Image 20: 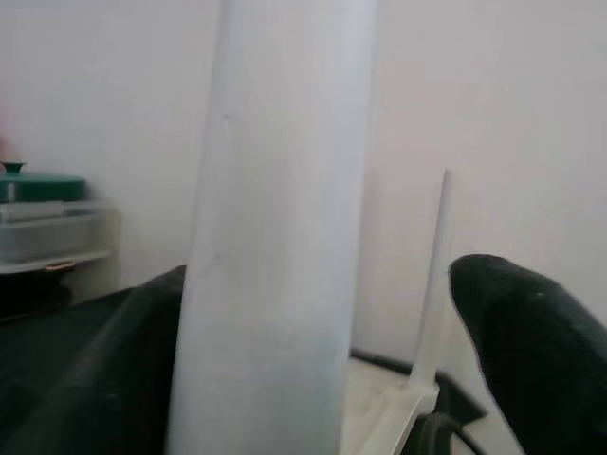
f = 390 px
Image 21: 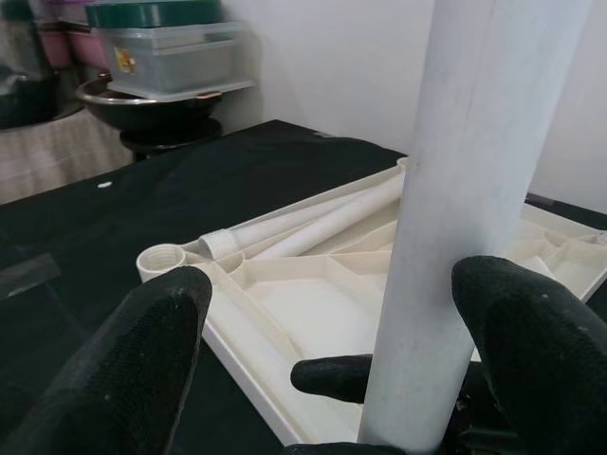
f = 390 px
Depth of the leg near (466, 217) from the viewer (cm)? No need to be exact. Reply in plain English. I'd estimate 10 centimeters.
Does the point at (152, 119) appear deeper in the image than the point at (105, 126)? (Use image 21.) no
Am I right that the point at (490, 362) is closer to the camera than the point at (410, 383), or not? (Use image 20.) yes
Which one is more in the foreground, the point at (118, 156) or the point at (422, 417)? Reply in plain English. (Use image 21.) The point at (422, 417) is closest.
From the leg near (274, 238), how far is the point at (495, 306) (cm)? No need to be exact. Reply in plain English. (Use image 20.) Close to 5 centimeters.
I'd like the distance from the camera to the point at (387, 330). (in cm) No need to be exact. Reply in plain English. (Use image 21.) The point at (387, 330) sits about 12 centimeters away.
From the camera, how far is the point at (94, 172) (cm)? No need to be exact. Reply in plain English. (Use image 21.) Looks like 107 centimeters.
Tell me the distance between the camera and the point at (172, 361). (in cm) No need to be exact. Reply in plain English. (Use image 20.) The point at (172, 361) sits about 7 centimeters away.
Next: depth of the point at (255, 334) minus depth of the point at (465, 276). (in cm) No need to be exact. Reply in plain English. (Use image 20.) Something like -3 centimeters.
